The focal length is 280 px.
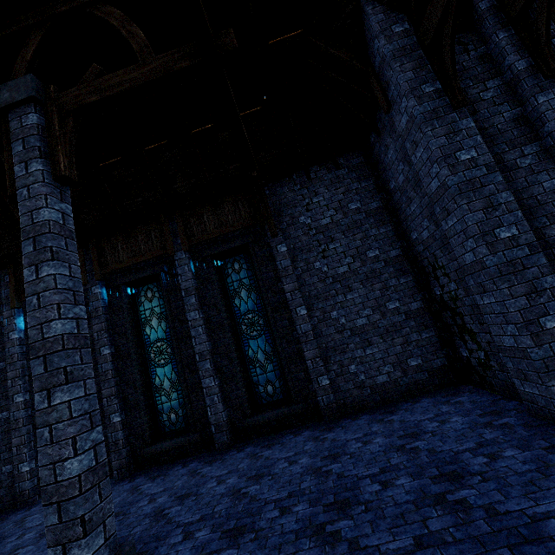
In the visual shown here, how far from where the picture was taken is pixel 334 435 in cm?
618

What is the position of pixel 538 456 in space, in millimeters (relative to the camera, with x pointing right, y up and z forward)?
(3340, -2288, 3545)

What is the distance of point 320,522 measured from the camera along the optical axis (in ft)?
11.6

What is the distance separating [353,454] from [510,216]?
16.0 feet

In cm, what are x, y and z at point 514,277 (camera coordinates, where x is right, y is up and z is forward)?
(370, -1, 432)

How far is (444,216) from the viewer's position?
5211 mm

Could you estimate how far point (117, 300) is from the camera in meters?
8.91

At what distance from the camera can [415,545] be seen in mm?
2803

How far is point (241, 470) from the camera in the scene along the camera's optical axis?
5836mm

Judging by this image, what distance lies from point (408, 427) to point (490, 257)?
353cm

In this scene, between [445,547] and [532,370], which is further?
[532,370]

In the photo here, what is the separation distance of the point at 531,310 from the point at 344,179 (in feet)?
19.1

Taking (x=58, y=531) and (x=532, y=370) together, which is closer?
(x=58, y=531)

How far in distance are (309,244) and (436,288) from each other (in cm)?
354

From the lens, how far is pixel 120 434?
25.7 feet

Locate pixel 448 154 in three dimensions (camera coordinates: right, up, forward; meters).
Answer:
(2.98, 2.14, 4.83)

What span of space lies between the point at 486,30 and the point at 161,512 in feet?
35.8

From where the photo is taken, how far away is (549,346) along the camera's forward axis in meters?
4.09

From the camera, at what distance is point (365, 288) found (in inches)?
307

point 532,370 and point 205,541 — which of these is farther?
point 532,370

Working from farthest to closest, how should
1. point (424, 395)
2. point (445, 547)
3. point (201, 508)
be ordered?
point (424, 395)
point (201, 508)
point (445, 547)

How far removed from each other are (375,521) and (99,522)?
3207 millimetres

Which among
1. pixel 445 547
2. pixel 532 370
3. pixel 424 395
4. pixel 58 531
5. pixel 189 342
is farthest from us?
pixel 189 342
